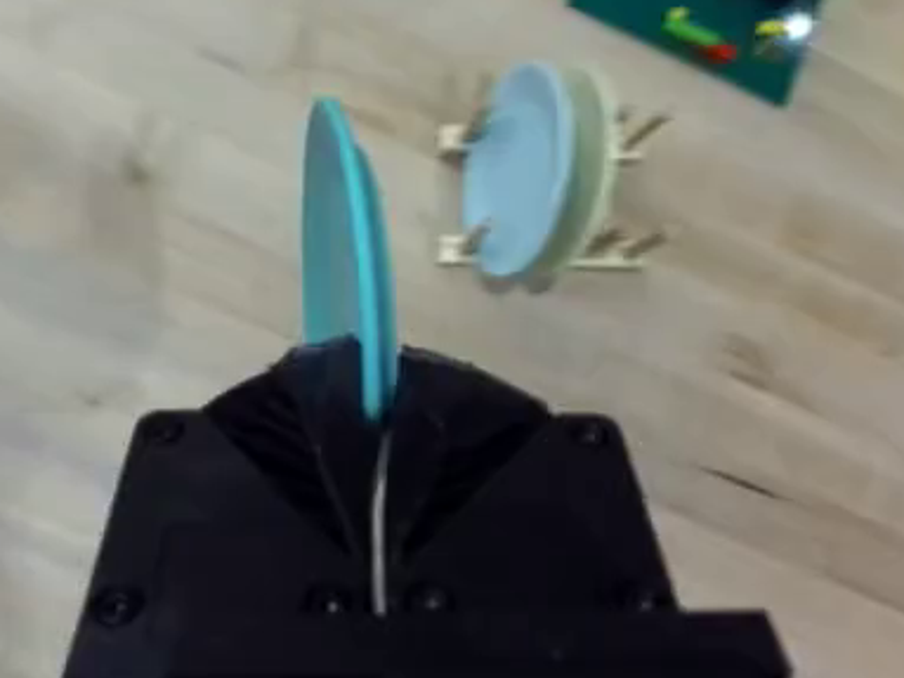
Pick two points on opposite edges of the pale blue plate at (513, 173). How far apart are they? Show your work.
True span ≈ 11.3 cm
Edge pixels: (518, 67), (518, 275)
Span in pixels = 275 − 67 = 208 px
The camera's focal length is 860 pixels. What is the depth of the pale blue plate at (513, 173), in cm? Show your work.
Distance from the camera = focal length × true span ÷ span in pixels = 860 × 11.3 ÷ 208 = 46.7 cm
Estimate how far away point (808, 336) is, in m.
0.547
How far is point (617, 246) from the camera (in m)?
0.522
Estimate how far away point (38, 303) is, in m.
0.482
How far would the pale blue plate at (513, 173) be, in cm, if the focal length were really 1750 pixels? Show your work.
Distance from the camera = focal length × true span ÷ span in pixels = 1750 × 11.3 ÷ 208 = 95.1 cm
